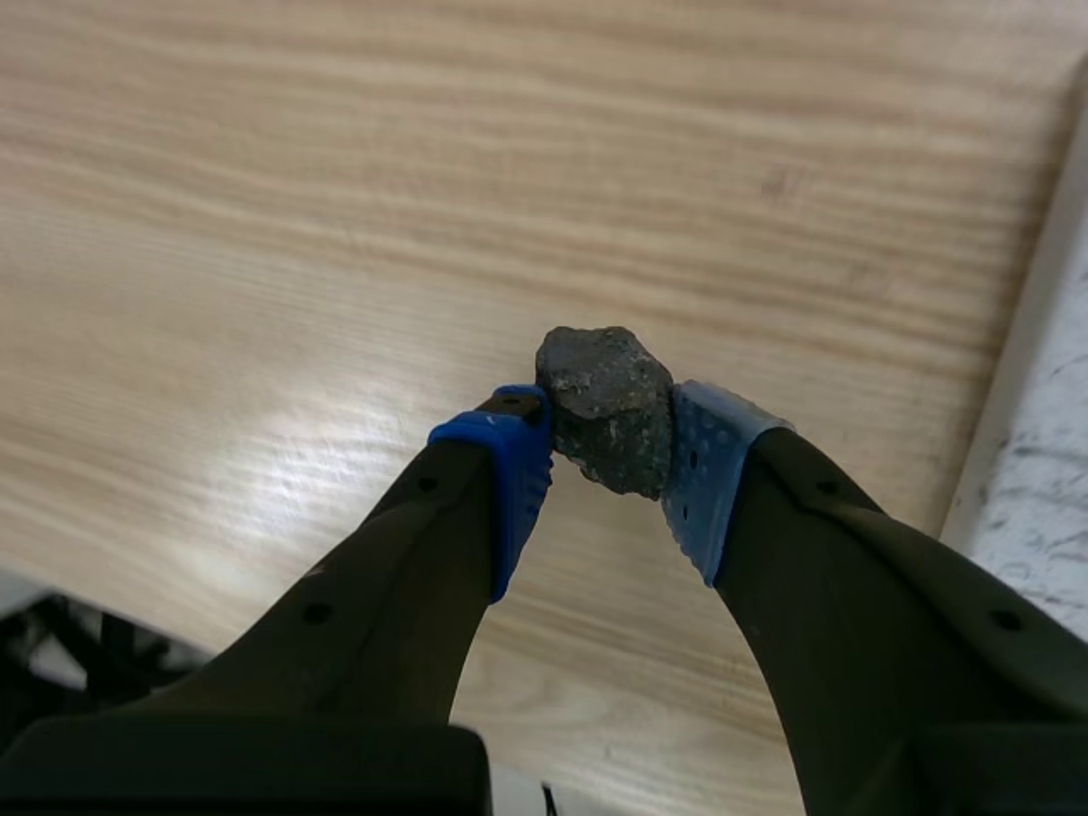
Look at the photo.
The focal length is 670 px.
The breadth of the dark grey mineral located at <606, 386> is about 2 cm.
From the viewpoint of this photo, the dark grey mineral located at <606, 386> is 12 cm away.
